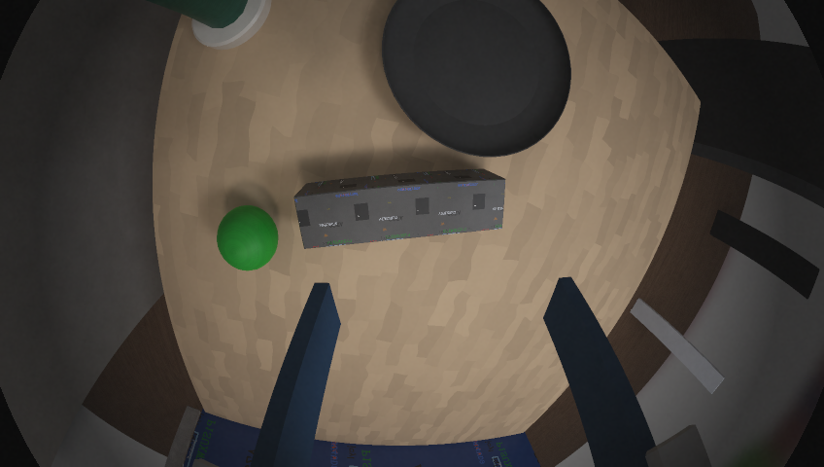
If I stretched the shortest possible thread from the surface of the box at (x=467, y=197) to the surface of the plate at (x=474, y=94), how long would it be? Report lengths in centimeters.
1.6
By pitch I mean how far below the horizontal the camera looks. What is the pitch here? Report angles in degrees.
65
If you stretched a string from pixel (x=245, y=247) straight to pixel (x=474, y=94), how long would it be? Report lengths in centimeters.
26.9
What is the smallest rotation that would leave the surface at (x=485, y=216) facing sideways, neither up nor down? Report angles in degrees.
90
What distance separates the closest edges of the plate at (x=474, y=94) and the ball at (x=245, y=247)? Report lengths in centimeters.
16.5
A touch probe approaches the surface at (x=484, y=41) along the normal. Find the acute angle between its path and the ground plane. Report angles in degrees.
90
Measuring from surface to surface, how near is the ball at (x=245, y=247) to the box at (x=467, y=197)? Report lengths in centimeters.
3.3
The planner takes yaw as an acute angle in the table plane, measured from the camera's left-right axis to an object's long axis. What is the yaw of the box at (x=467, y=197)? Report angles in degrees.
3
